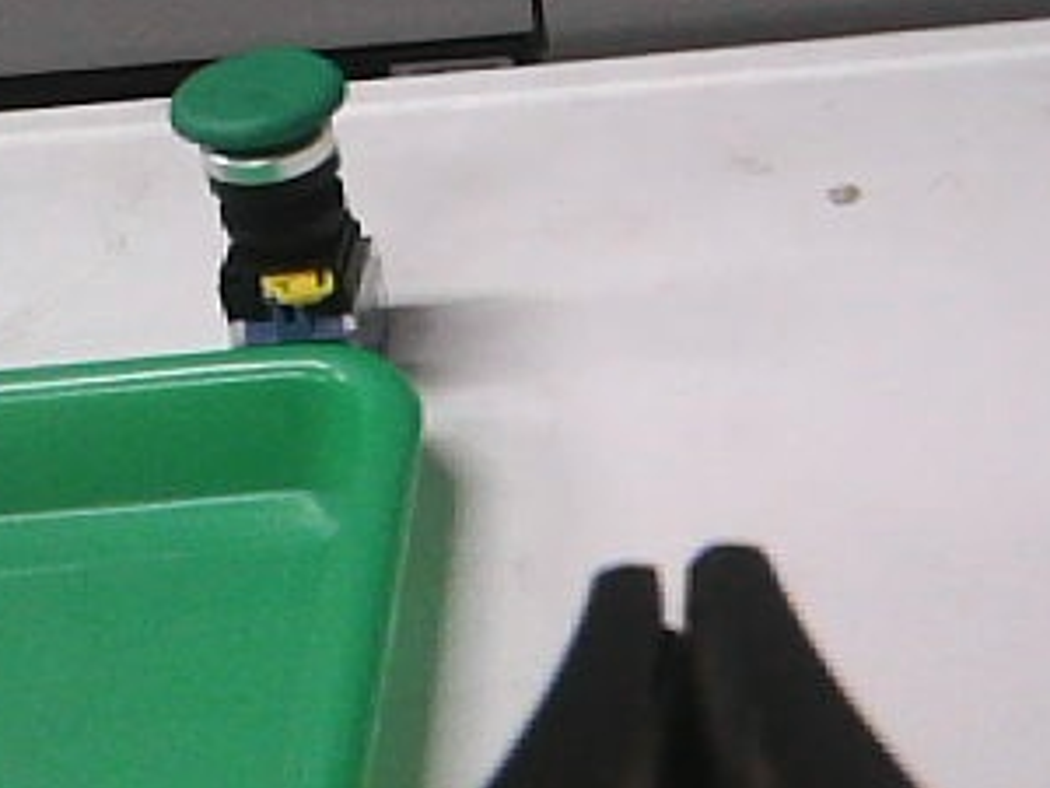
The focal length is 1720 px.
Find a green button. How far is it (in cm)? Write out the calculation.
Pixel: (260, 99)
Edge pixels: (173, 103), (341, 103)
Apparent size = 341 - 173 = 168 px
Actual size ≈ 3.6 cm
Distance from the camera = focal length · actual size / apparent size = 1720 · 3.6 / 168 = 36.9 cm
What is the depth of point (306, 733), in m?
0.292
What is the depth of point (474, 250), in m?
0.460
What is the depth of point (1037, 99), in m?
0.500
